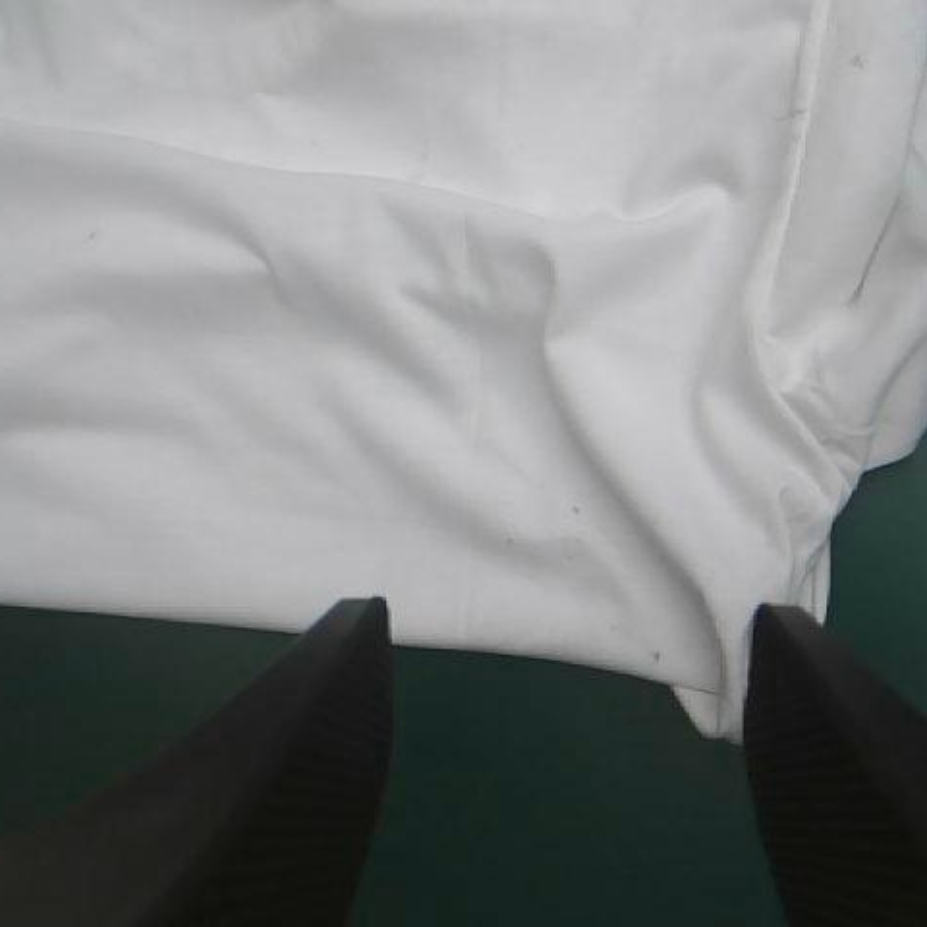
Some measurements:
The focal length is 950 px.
To be level with the white short-sleeved fabric T-shirt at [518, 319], the gripper must still advance 232 mm.
With the gripper as reference, the white short-sleeved fabric T-shirt sits to the left.
